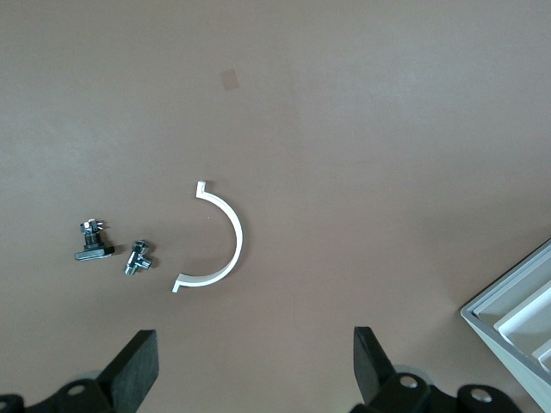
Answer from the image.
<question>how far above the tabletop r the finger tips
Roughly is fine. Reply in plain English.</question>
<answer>The tool tip's height over the tabletop is 398 mm.</answer>
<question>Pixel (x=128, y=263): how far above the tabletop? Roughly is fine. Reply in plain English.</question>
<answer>Relative to the tabletop, the height of pixel (x=128, y=263) is 15 mm.</answer>
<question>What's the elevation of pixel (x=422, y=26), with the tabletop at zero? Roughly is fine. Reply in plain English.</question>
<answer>Measured up from the tabletop, pixel (x=422, y=26) is at 0 mm.</answer>
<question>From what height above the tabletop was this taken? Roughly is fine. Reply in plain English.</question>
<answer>The lens's height over the tabletop is 549 mm.</answer>
